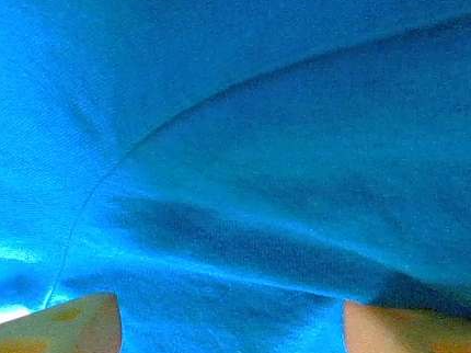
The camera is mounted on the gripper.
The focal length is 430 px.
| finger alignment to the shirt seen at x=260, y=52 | right: 0 centimeters, up: 6 centimeters |
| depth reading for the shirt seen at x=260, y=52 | 7 centimeters |
